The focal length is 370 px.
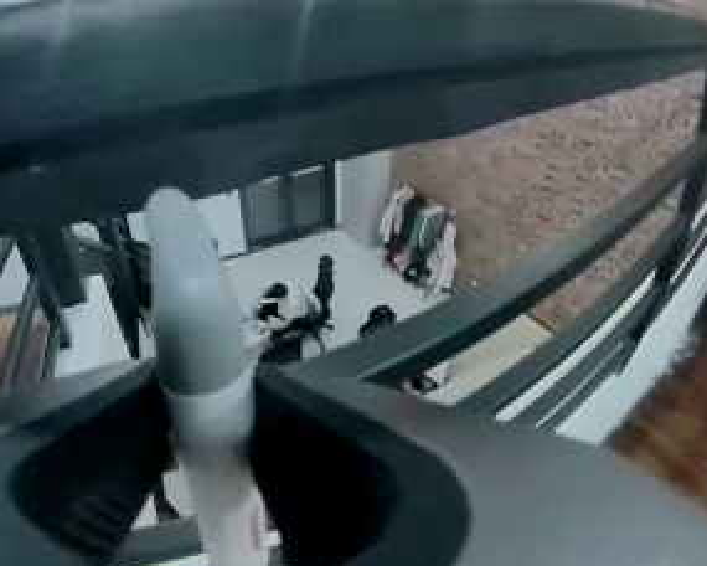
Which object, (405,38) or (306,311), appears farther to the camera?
(306,311)

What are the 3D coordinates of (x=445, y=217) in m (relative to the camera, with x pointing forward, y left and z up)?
(5.153, -1.237, 0.831)

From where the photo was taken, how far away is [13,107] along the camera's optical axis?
64 millimetres

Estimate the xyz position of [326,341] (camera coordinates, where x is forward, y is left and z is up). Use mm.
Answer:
(5017, 332, -750)

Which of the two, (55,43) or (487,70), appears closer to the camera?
(55,43)

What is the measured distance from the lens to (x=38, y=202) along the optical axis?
0.089m

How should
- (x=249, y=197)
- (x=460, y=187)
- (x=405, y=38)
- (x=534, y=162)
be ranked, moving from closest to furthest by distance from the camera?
(x=405, y=38)
(x=534, y=162)
(x=460, y=187)
(x=249, y=197)

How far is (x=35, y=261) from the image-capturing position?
0.818 metres

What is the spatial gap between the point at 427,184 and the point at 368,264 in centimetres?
164.5

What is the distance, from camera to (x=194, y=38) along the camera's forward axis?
8.2cm

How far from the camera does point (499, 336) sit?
11.495ft

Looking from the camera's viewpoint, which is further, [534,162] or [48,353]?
[534,162]

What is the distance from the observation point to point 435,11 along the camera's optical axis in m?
0.121

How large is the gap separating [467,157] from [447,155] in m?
0.302

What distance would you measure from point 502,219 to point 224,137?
484.3 centimetres

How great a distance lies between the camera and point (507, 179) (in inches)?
169.28

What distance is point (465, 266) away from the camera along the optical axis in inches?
207.75

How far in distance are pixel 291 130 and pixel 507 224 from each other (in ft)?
15.773

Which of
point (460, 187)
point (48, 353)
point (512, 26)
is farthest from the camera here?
point (460, 187)

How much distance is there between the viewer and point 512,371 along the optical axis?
1.571ft

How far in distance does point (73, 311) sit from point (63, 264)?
20.0 cm

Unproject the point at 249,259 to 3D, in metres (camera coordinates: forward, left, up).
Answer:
(6.356, 1.762, 0.366)

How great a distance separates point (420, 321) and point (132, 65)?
0.814 ft
